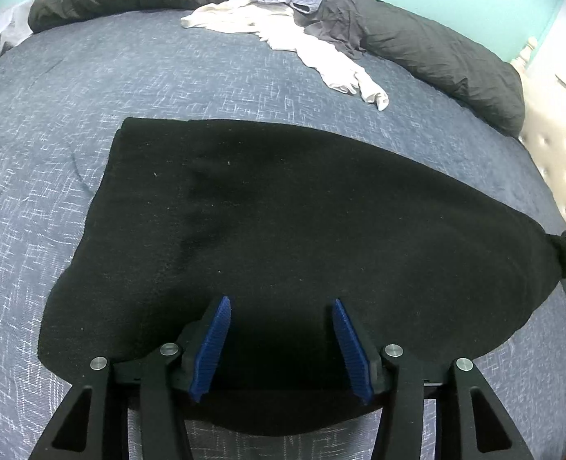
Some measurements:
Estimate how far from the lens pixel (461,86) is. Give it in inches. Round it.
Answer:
22 inches
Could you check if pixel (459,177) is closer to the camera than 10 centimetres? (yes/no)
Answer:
No
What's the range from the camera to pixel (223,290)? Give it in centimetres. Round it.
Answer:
12 centimetres
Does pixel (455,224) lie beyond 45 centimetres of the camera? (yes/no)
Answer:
No
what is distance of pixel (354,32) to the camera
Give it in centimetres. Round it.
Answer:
47 centimetres
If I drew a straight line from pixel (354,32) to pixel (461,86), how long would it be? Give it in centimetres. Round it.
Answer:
42 centimetres
